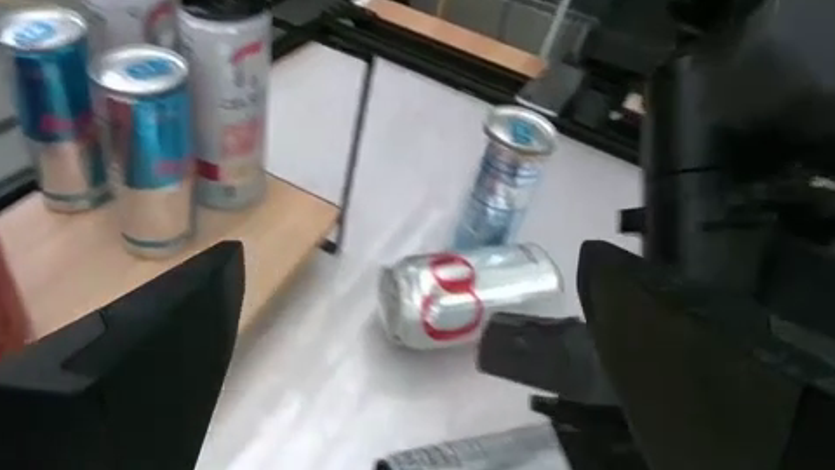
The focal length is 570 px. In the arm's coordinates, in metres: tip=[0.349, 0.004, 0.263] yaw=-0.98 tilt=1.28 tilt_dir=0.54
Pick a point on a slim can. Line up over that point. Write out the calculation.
Slim can: at (505, 178)
Spot straight below the gripper: below the image
Offset right in the image ≈ 0.126 m
Offset up in the image ≈ 0.247 m
Image right, in the arm's axes = (cos(yaw), sin(yaw)) = (cos(-0.98), sin(-0.98)) = (0.557, -0.830)
Image up, in the arm's axes = (-sin(yaw), cos(yaw)) = (0.830, 0.557)
Move = offset right * image right + offset up * image up = 0.126 * (0.557, -0.830) + 0.247 * (0.830, 0.557) = (0.275, 0.033) m
New position = tip + move = (0.349, 0.004) + (0.275, 0.033) = (0.624, 0.037) m
Length of the move = sqrt(0.275^2 + 0.033^2) = 0.277 m
Already lined up (within 0.02 m)? 0.277 >= 0.02, so no
